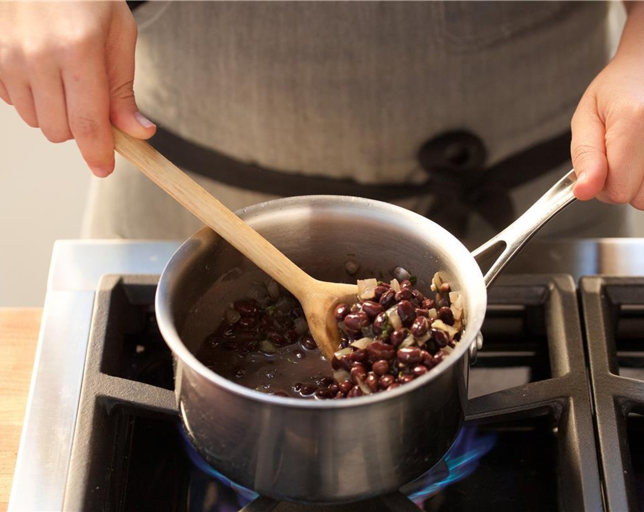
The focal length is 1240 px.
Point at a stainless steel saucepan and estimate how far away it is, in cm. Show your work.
Location: (330, 425)
Edges: (201, 451), (571, 171)
Size in pixels = √((571 - 201)² + (451 - 171)²) = 464 px
Physical size ≈ 23.1 cm
Distance = focal length × physical size / size in pixels = 1240 × 23.1 / 464 = 61.7 cm
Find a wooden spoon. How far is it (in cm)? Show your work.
Location: (245, 241)
Edges: (112, 127), (338, 330)
Size in pixels = √((338 - 112)² + (330 - 127)²) = 304 px
Physical size ≈ 16.3 cm
Distance = focal length × physical size / size in pixels = 1240 × 16.3 / 304 = 66.5 cm
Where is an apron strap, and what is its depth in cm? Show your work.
Location: (436, 160)
Edges: (149, 140), (568, 160)
Size in pixels = √((568 - 149)² + (160 - 140)²) = 419 px
Physical size ≈ 29.9 cm
Distance = focal length × physical size / size in pixels = 1240 × 29.9 / 419 = 88.5 cm
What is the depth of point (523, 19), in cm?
82.8
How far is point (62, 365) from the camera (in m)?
0.70
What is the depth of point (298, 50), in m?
0.82
